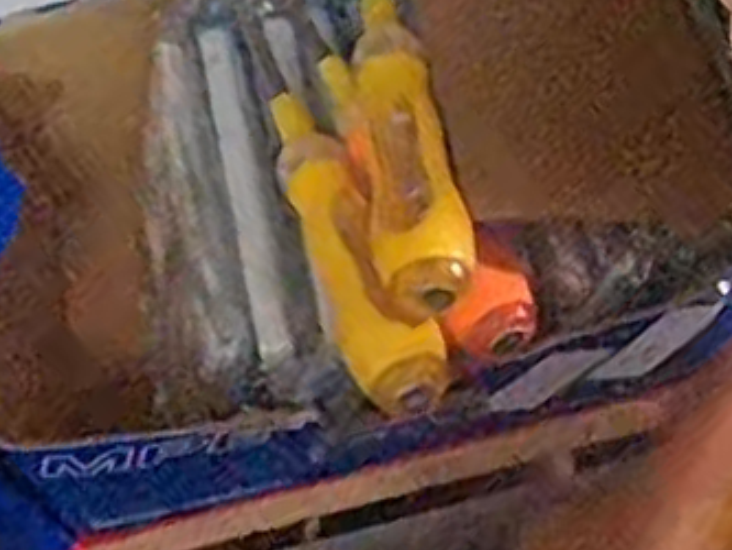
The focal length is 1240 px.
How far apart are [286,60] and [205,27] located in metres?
0.032

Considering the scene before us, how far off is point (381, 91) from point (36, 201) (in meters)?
0.158

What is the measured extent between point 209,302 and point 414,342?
7.6 cm

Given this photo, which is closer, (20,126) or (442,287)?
(442,287)

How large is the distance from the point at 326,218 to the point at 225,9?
0.108 meters

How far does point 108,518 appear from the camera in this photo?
386 mm

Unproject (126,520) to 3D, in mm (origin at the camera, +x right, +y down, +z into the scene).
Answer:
(-74, 76, 390)

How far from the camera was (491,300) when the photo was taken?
309 mm

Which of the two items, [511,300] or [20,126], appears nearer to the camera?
[511,300]

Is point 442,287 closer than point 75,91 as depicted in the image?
Yes

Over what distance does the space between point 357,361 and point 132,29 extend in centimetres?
16.4

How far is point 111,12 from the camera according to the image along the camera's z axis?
40.2cm

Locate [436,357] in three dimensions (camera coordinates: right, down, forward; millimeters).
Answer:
(17, 20, 299)

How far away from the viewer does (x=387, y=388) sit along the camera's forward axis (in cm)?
29.9

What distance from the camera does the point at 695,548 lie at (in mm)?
216

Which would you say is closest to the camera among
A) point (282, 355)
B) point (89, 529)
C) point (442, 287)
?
point (442, 287)

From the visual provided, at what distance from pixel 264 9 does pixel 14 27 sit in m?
0.079

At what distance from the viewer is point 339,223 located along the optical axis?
32.2cm

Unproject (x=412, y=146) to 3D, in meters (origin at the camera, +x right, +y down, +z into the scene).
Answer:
(0.012, -0.033, 0.314)

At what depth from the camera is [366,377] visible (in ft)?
0.985

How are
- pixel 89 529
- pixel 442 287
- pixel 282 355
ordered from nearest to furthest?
pixel 442 287 → pixel 282 355 → pixel 89 529

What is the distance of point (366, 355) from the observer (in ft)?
0.987

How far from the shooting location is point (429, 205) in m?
0.299
